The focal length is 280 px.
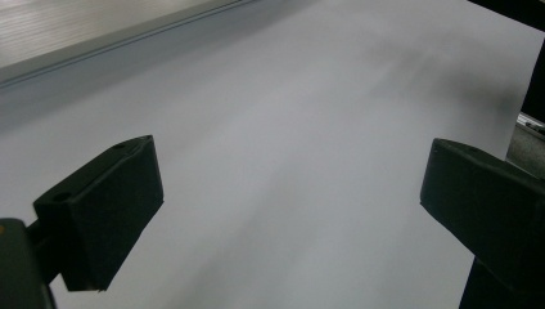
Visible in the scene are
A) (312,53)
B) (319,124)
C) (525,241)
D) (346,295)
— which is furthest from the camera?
(312,53)

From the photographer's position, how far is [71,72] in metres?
0.21

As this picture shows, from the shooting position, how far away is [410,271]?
0.17 meters

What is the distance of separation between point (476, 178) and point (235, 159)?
0.14 metres

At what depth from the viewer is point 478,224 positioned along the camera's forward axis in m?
0.07

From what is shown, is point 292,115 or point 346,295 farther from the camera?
point 292,115

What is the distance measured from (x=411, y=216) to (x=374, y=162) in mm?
46

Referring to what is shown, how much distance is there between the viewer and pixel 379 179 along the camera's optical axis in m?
0.20

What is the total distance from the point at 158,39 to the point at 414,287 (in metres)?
0.28

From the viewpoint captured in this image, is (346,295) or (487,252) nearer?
(487,252)

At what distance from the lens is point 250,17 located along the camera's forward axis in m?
0.31

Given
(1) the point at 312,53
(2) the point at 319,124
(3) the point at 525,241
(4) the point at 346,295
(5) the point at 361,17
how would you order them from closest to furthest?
(3) the point at 525,241 < (4) the point at 346,295 < (2) the point at 319,124 < (1) the point at 312,53 < (5) the point at 361,17

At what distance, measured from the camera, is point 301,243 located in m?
0.17

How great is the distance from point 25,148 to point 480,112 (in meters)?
0.38

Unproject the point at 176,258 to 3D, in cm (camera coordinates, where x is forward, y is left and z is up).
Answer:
(14.8, 5.1, -5.5)

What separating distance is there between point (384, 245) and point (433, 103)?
17.1 centimetres

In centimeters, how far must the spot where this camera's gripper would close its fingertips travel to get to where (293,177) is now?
8.2

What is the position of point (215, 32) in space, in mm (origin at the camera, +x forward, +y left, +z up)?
(278, 57, 122)

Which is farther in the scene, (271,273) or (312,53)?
(312,53)

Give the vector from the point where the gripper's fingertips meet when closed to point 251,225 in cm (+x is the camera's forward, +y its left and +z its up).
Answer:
(5.5, 2.3, -4.0)

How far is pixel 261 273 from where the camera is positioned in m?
0.15

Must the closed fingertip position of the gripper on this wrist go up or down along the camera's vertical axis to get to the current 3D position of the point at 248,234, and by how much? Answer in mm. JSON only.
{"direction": "down", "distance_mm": 45}

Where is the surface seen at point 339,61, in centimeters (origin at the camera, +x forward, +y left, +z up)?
(28.8, -6.9, 9.7)

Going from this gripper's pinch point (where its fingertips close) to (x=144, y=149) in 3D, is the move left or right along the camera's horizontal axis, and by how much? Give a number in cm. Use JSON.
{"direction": "left", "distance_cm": 4.8}

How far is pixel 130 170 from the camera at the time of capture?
0.08 m

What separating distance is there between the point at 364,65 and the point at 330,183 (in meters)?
0.16

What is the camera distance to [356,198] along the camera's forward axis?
0.626 feet
